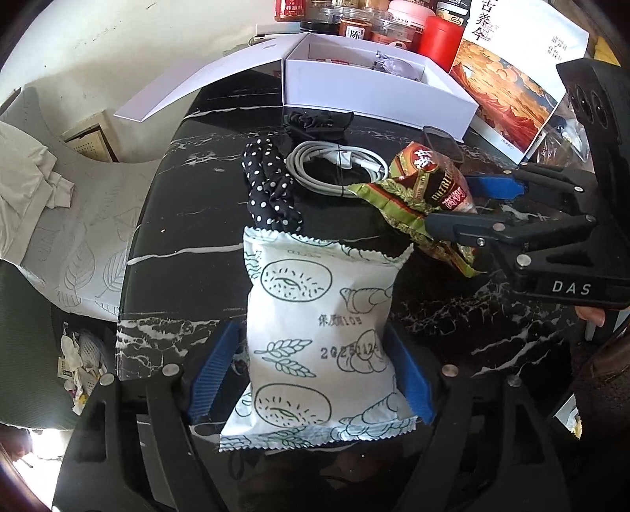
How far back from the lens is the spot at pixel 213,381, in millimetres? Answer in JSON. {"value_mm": 79}
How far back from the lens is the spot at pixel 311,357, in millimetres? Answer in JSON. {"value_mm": 84}
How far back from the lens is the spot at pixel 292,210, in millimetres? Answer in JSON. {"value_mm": 135}
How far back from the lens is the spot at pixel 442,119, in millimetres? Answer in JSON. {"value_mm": 222}
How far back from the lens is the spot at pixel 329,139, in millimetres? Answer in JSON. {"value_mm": 168}
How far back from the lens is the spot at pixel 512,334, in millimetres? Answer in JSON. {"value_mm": 129}
